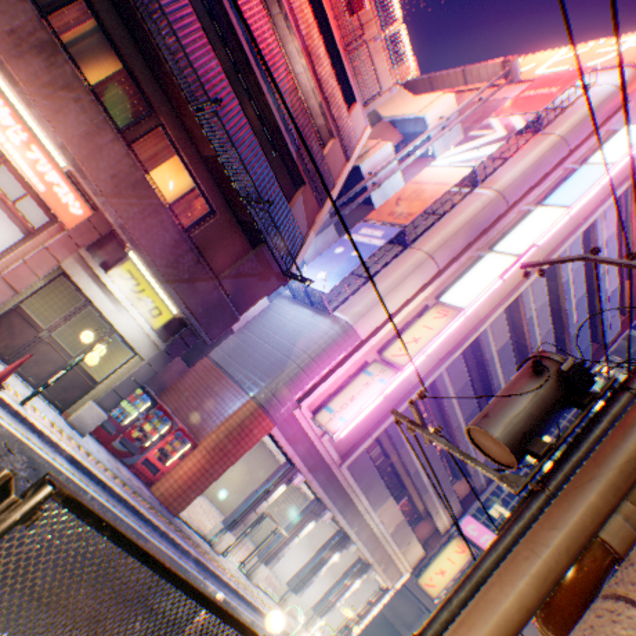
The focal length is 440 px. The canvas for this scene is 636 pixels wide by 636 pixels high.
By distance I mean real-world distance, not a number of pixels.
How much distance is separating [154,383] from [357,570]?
13651 millimetres

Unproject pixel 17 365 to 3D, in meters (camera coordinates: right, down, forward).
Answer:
(-6.57, 1.05, 9.12)

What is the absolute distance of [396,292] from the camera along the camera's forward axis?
17.6 meters

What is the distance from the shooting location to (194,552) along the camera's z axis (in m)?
13.1

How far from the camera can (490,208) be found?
19402 millimetres

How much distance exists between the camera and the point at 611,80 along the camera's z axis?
75.2 ft

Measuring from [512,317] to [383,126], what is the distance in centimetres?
1372

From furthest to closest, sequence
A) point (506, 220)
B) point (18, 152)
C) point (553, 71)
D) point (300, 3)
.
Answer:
point (553, 71) → point (506, 220) → point (300, 3) → point (18, 152)

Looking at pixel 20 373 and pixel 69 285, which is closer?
pixel 20 373

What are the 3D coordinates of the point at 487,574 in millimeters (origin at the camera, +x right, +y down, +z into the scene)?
(1890, 2905, 5087)

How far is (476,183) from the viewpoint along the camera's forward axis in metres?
20.5

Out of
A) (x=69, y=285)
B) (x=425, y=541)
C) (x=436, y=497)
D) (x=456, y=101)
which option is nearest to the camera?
(x=69, y=285)

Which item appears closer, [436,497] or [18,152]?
[18,152]

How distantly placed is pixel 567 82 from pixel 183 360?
22.5 metres

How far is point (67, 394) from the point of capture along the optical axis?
1142 centimetres

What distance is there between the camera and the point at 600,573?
203 cm

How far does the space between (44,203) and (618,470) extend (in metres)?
12.1

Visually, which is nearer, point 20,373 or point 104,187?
point 104,187

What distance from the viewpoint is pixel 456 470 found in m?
26.2

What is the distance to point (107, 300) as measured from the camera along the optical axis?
36.7 feet

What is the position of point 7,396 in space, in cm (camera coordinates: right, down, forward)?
(-679, 172, 909)

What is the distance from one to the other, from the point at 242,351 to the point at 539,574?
1669 cm

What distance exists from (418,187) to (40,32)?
51.9ft
